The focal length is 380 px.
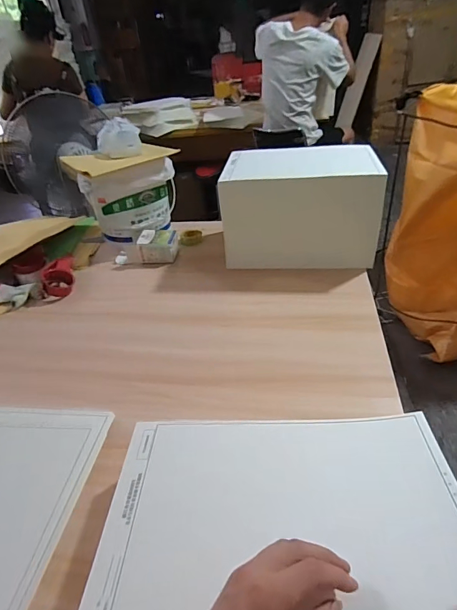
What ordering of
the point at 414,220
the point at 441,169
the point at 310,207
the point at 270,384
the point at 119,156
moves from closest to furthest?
the point at 270,384
the point at 310,207
the point at 119,156
the point at 441,169
the point at 414,220

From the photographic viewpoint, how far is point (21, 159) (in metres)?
2.151

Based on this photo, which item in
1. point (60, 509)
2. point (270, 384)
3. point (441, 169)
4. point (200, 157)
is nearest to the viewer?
point (60, 509)

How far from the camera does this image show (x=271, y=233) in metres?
0.933

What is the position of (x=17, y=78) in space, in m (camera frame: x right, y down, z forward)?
(-1.109, -1.191, 2.017)

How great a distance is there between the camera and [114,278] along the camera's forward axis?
1.007 meters

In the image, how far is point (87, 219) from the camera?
124.5 centimetres

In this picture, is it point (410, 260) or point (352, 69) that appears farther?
point (352, 69)

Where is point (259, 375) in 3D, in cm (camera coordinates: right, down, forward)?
(6.0, 13.9, 75.0)

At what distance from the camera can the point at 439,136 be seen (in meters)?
1.460

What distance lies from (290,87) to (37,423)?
6.428 feet

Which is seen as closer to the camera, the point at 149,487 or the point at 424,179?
the point at 149,487

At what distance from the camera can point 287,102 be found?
196.6 cm

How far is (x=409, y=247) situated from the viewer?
168.1cm

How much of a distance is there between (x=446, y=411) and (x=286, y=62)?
70.16 inches

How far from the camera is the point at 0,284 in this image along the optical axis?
0.963m

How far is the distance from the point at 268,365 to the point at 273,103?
173.7 cm

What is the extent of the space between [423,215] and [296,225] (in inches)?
36.70

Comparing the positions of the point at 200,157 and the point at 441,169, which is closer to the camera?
the point at 441,169

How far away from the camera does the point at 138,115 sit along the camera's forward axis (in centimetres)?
241.7

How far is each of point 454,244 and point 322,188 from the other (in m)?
1.012

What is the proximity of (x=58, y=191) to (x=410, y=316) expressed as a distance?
76.66 inches

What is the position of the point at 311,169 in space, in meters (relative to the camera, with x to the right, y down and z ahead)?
(0.197, -0.323, 0.911)
